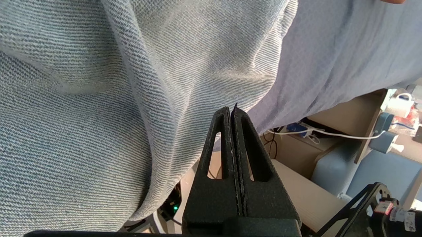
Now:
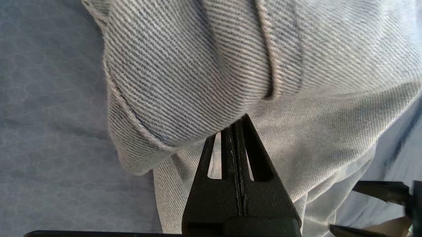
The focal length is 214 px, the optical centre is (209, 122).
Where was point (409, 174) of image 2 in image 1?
[377, 25]
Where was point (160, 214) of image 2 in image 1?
out of view
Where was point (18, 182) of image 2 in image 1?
out of view
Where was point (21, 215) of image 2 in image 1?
out of view
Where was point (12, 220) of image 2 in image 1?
out of view
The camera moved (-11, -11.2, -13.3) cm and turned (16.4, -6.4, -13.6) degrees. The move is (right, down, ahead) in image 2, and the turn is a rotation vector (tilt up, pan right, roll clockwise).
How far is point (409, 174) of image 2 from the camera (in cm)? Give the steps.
In image 1: (377, 25)
Lens distortion: too large to triangulate
Depth ≈ 49.5 cm
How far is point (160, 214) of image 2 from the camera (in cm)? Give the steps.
In image 1: out of view, so can't triangulate
Depth ≈ 15.9 cm
